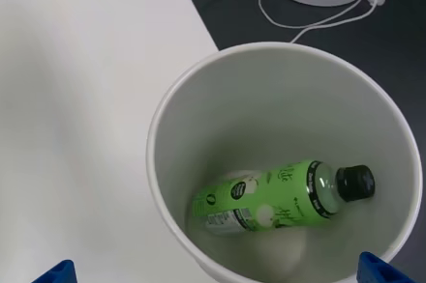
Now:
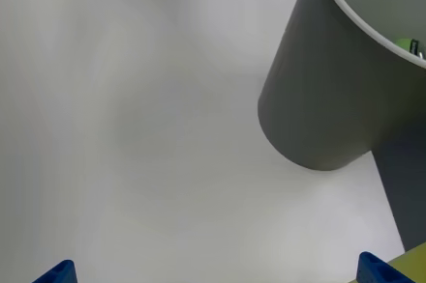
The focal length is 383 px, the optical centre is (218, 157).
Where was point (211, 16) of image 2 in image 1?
[113, 141]
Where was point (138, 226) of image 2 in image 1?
out of view
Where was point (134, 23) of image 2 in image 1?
[34, 185]
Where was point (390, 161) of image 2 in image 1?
hidden
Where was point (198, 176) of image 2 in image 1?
out of view
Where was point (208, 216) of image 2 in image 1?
out of view
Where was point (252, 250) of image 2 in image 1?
out of view
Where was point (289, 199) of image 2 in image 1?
out of view
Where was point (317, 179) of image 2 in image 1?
out of view
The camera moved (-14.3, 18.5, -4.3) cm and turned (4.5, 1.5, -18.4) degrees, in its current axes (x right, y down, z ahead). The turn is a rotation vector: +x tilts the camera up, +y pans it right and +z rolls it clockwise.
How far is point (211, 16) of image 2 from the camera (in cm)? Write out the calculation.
In image 1: (113, 141)
Lens distortion: small
Without the rotation = (113, 141) rotated by (-4.5, -1.5, 18.4) degrees = (108, 137)
Parallax in y = 137 - 16 = 121 px
Pixels from centre = 137 - 157 = -20 px
Depth = (focal length * move down - pixels from centre * move ahead) / parallax = (383 * 18.5 - (-20) * (-4.3)) / 121 = (7085.5 - 86) / 121 = 6999.5 / 121 = 57.8 cm
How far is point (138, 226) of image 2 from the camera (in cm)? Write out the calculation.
In image 1: out of view, so can't triangulate
Depth by eye ~ 40.9 cm
